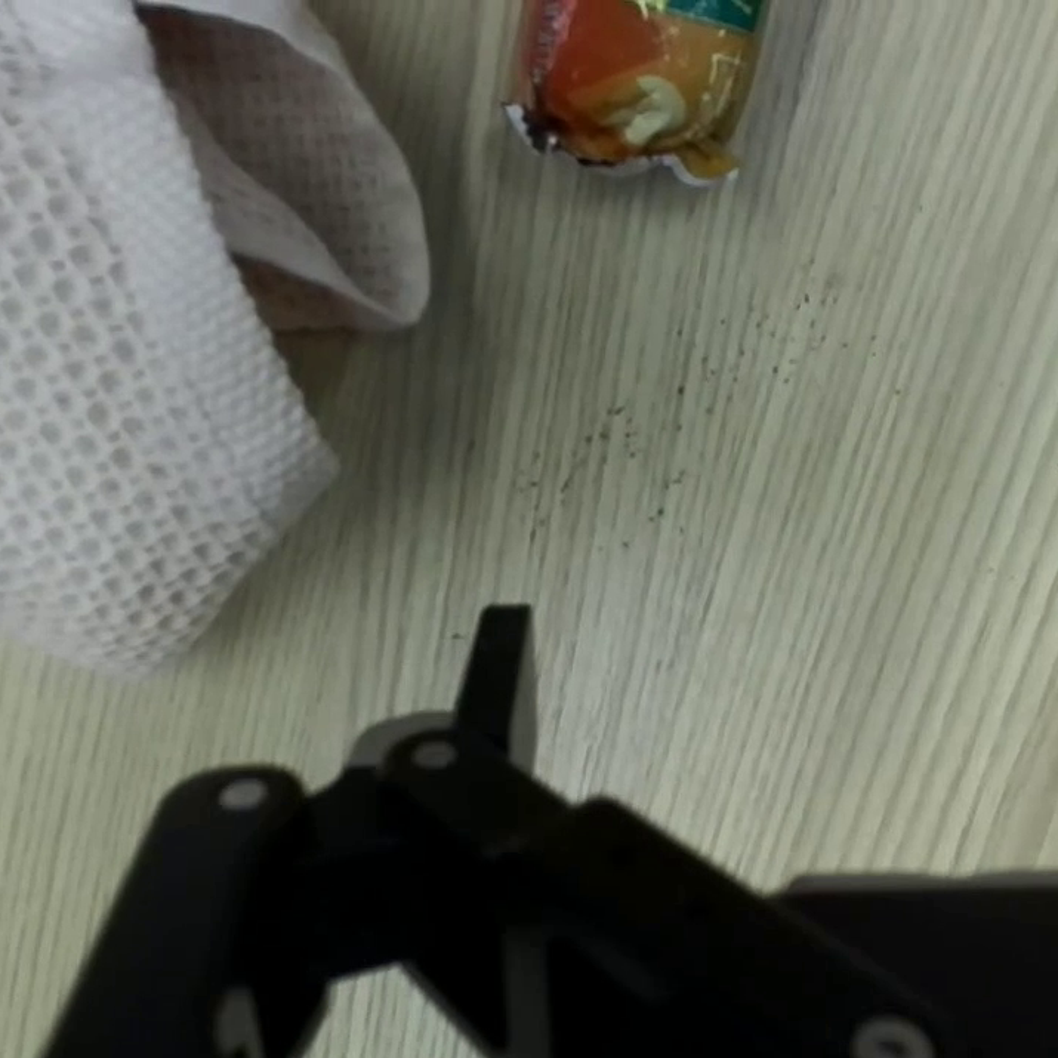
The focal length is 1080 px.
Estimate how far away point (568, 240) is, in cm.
22.1
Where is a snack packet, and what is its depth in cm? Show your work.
Pixel: (635, 64)
Edges: (519, 54), (746, 95)
Size in the image = sqrt((746 - 519)^2 + (95 - 54)^2) = 231 px
Actual size ≈ 4.1 cm
Distance from the camera = focal length * actual size / size in the image = 1080 * 4.1 / 231 = 19.2 cm
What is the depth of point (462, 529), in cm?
23.4
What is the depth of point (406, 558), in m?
0.23
